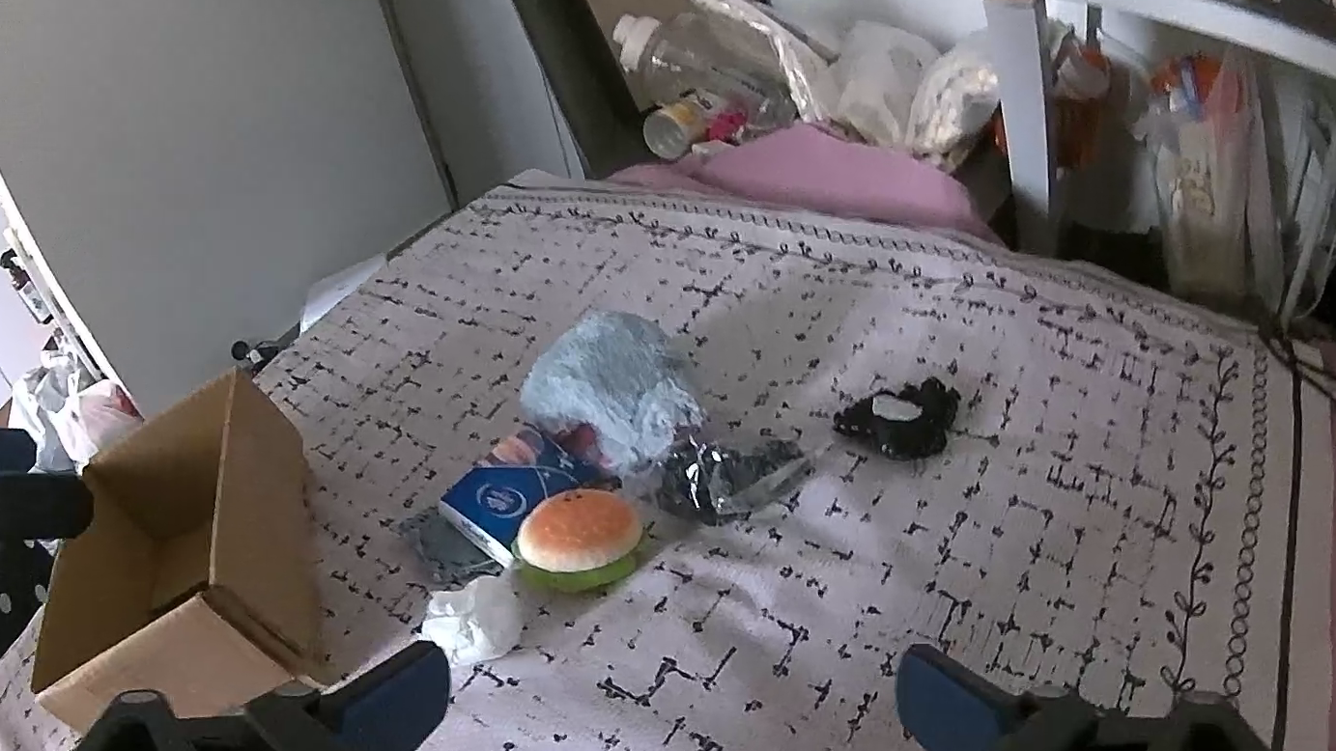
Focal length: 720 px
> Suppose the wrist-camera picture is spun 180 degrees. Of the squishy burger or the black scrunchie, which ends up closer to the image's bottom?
The black scrunchie
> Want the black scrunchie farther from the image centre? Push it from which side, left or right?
Left
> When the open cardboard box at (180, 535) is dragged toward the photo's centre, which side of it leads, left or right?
Right
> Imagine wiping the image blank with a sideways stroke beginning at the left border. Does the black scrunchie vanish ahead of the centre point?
No
